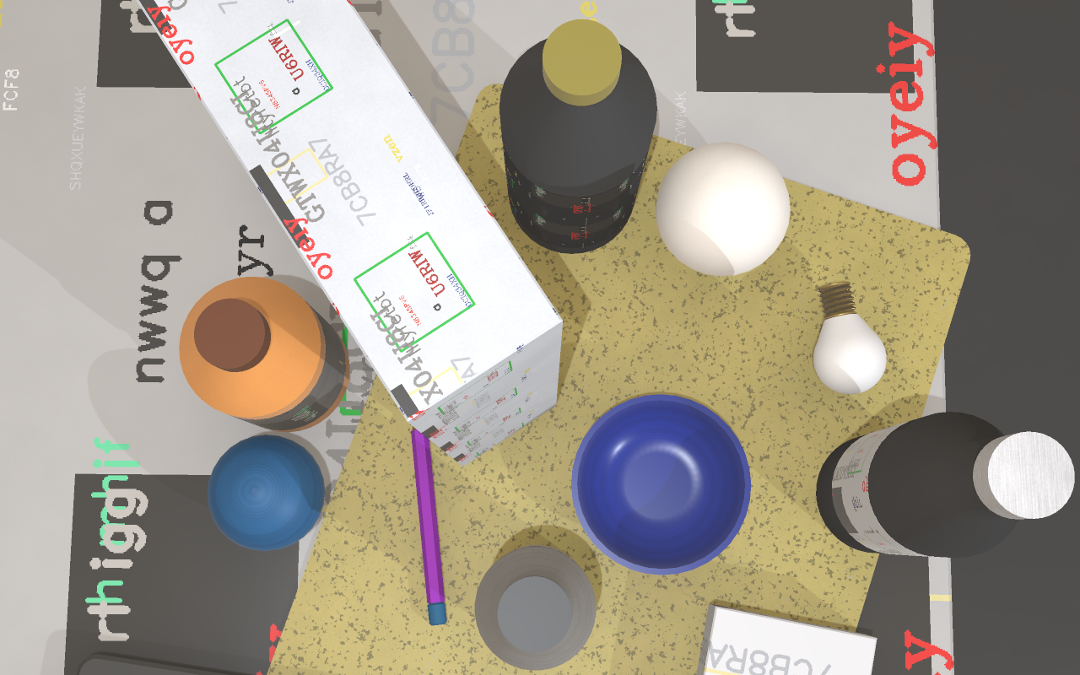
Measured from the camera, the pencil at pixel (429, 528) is 0.700 m away.
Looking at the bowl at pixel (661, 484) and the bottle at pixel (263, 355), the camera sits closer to the bottle.
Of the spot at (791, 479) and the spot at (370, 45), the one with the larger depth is the spot at (791, 479).
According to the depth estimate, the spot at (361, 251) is 0.432 m from the camera.
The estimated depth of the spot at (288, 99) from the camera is 0.439 m.
